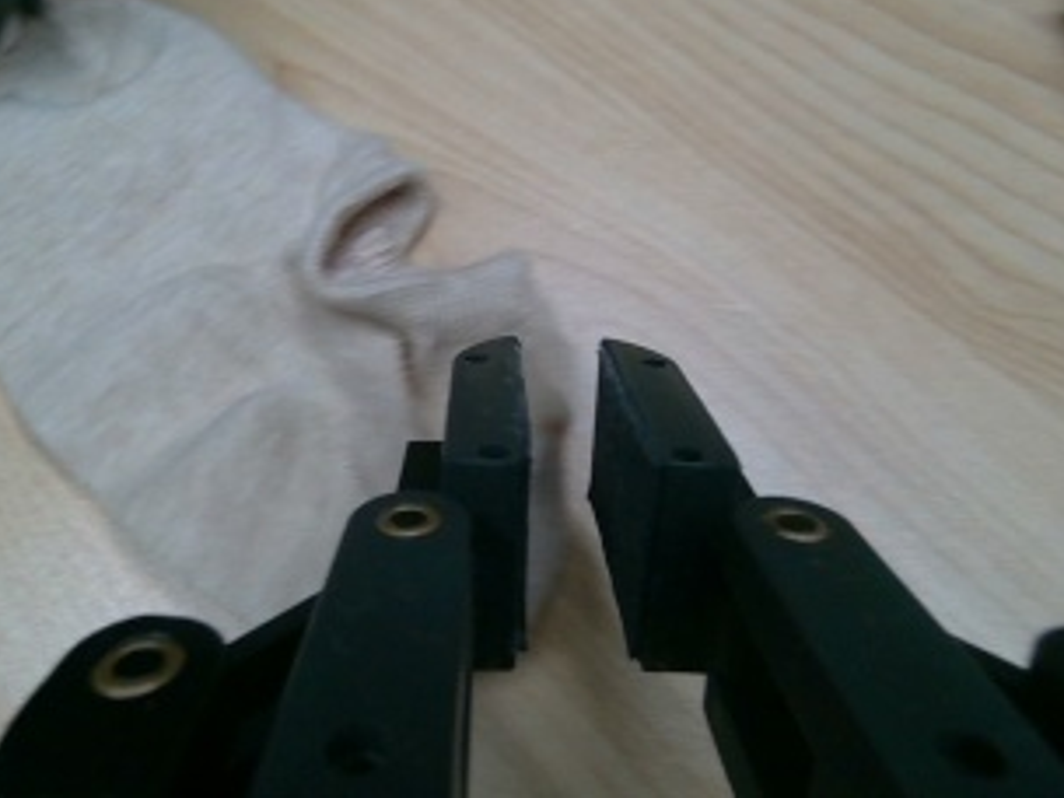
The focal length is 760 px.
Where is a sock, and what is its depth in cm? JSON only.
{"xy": [159, 229], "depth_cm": 14.4}
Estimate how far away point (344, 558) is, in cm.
6.5
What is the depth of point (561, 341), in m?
0.128
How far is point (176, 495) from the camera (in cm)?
12.0
